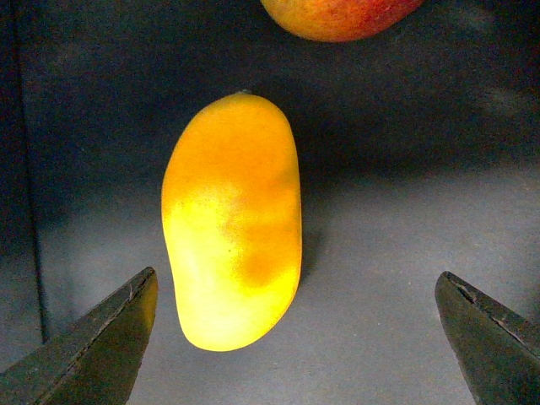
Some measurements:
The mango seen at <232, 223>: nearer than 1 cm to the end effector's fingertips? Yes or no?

no

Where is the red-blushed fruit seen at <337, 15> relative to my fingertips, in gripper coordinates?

right: 1.8 cm, up: 6.9 cm, forward: 7.3 cm

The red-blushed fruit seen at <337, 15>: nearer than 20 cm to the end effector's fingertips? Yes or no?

yes

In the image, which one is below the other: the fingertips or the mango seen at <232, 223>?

the fingertips

